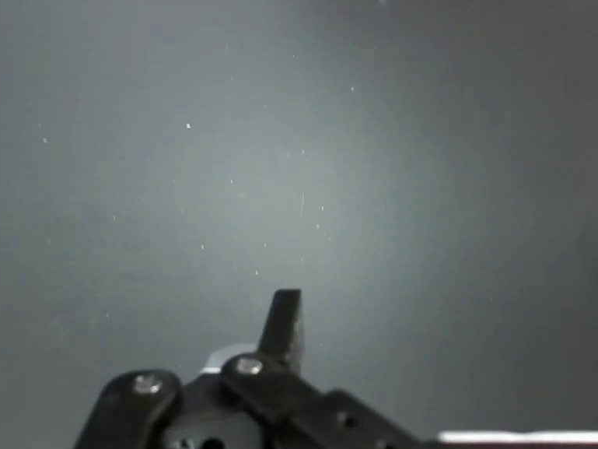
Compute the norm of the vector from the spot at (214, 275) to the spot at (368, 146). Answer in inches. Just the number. 7.6
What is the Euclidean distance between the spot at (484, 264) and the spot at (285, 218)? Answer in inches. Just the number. 7.9
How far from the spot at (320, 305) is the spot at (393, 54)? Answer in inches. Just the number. 9.8
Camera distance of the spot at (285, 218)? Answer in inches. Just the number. 21.1
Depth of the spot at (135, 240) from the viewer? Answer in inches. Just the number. 21.4
